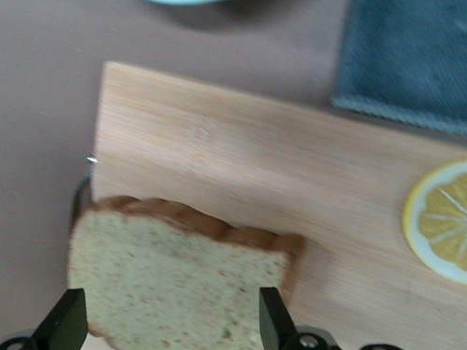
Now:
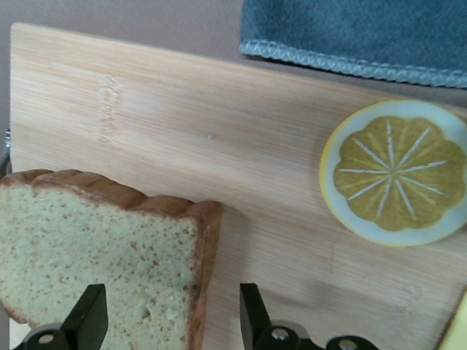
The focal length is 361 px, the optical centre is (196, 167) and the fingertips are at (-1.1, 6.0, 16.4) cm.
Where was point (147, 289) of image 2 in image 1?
[231, 312]
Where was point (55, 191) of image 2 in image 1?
[146, 219]
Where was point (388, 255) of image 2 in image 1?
[464, 292]
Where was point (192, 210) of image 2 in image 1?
[282, 245]
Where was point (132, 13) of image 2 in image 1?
[224, 58]
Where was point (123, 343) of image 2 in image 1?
out of view
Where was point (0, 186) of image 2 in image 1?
[88, 211]
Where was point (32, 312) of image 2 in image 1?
[109, 327]
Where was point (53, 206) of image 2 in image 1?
[142, 233]
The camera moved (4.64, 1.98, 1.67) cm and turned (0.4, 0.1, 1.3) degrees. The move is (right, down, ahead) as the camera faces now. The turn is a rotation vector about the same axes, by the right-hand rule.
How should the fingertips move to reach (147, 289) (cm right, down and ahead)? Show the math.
Same point in image 1: (231, 312)
Lens distortion: small
Without the rotation = (231, 312) rotated by (-0.4, -0.1, -1.3) degrees = (234, 314)
Disparity in x = 234 - 147 = 87 px
Pixels from centre = 234 - 196 = 38 px
Depth = (focal length · move right - pixels from centre · move ahead) / disparity = (361 · 4.64 - 38 · 1.67) / 87 = (1675.04 - 63.46) / 87 = 1611.58 / 87 = 18.5 cm
Right of the camera = (x - centre x) · depth / focal length = (147 - 196) · 18.5 / 361 = -2.5 cm
Down from the camera = (y - centre y) · depth / focal length = (289 - 167) · 18.5 / 361 = 6.3 cm
From the fingertips = (right, down, depth) - fingertips = (-2.5, 6.3, 18.5) - (-1.1, 6.0, 16.4) = (-1.4, 0.3, 2.1) cm
Between the fingers? no
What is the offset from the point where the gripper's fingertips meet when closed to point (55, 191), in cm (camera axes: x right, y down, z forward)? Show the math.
Same point in image 1: (146, 219)
Lens distortion: small
Without the rotation = (146, 219) rotated by (-0.4, -0.1, -1.3) degrees = (147, 223)
Disparity in x = 147 - 55 = 92 px
Pixels from centre = 147 - 196 = -49 px
Depth = (focal length · move right - pixels from centre · move ahead) / disparity = (361 · 4.64 - (-49) · 1.67) / 92 = (1675.04 - (-81.83)) / 92 = 1756.87 / 92 = 19.1 cm
Right of the camera = (x - centre x) · depth / focal length = (55 - 196) · 19.1 / 361 = -7.5 cm
Down from the camera = (y - centre y) · depth / focal length = (191 - 167) · 19.1 / 361 = 1.3 cm
From the fingertips = (right, down, depth) - fingertips = (-7.5, 1.3, 19.1) - (-1.1, 6.0, 16.4) = (-6.4, -4.7, 2.7) cm
Between the fingers? no
